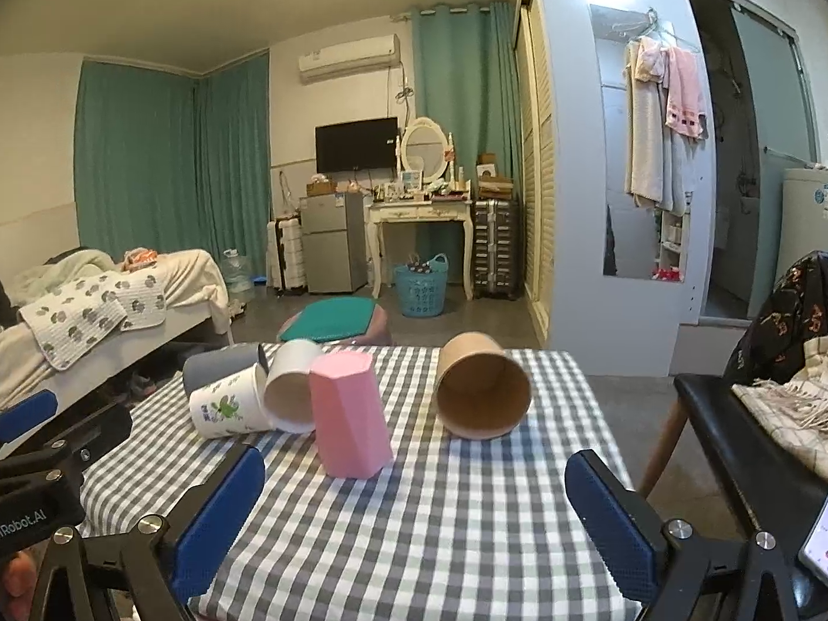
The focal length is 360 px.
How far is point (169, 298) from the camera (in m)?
1.366
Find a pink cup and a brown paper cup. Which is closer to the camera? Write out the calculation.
Pink cup: pixel (352, 441), depth: about 27.6 cm
Brown paper cup: pixel (483, 390), depth: about 38.6 cm
Comparison: 27.6 < 38.6
Answer: pink cup
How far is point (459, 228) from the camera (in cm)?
264.5
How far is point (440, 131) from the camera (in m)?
2.494
